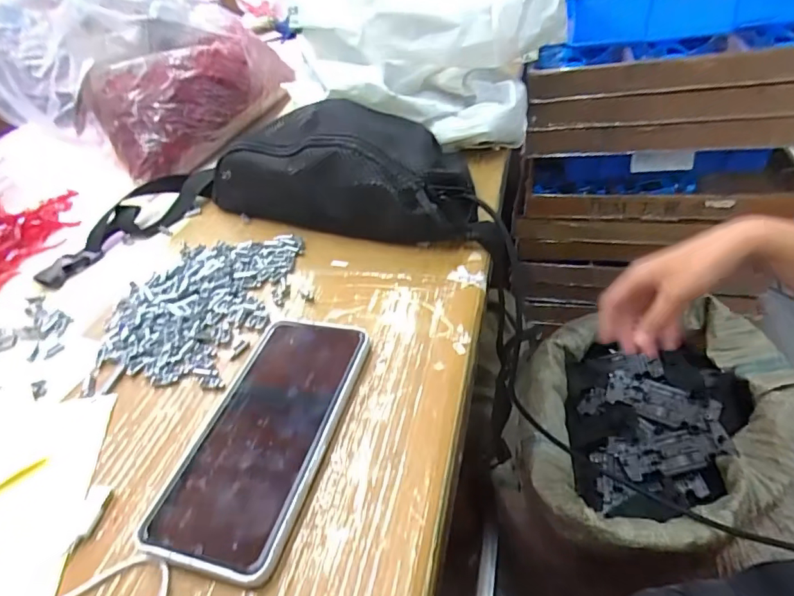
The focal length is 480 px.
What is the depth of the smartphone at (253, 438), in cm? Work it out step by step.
Edge pixels: (305, 322), (197, 571)
Actual size parallel to the image plane: about 16.5 cm
Size in pixels = sqrt((305 - 197)^2 + (571 - 322)^2) = 271 px
Distance = focal length * actual size / size in pixels = 480 * 16.5 / 271 = 29.2 cm
